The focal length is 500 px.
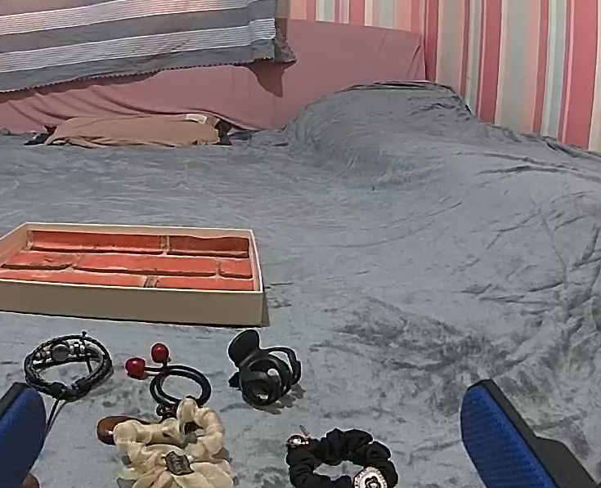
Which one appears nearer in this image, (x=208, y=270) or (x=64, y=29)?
(x=208, y=270)

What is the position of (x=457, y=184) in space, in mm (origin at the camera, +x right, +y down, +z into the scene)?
(274, -103, 847)

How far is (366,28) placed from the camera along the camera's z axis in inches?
85.63

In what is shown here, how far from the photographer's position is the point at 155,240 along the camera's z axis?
681 millimetres

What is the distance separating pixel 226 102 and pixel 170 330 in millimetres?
1774

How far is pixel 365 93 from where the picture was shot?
195.2 centimetres

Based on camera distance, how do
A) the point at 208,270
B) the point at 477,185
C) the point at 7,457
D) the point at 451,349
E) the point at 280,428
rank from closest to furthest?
1. the point at 7,457
2. the point at 280,428
3. the point at 451,349
4. the point at 208,270
5. the point at 477,185

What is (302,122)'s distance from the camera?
1879 mm

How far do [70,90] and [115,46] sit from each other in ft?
0.895

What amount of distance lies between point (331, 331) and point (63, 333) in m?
0.250

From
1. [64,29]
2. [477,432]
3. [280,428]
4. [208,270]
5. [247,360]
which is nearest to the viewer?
[477,432]

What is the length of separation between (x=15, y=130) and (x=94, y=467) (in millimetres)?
2102

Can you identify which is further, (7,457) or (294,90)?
(294,90)

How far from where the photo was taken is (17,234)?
61.4cm

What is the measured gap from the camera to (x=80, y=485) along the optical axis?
0.251 m

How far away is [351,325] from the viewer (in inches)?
18.95

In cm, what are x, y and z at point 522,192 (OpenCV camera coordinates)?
(33.7, -7.7, 71.0)

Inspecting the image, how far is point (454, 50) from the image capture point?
200.7 centimetres

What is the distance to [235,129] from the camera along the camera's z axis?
6.892ft

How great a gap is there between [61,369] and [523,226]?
1.892 feet

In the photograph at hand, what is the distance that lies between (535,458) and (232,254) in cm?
61.9

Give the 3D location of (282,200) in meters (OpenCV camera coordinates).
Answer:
(-0.036, -0.088, 1.027)
